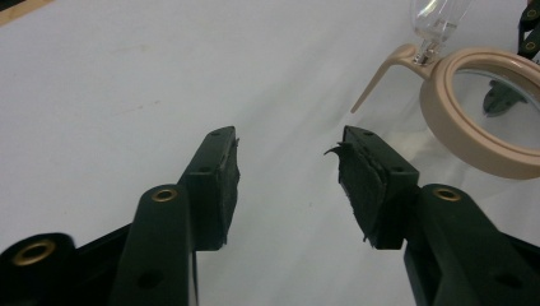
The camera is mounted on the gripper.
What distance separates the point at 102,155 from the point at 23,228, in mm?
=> About 66 mm
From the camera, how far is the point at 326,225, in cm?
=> About 20 cm
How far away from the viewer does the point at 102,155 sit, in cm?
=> About 21 cm
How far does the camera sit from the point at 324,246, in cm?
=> About 19 cm
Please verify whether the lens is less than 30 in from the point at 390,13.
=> Yes
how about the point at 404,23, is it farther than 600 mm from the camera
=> No
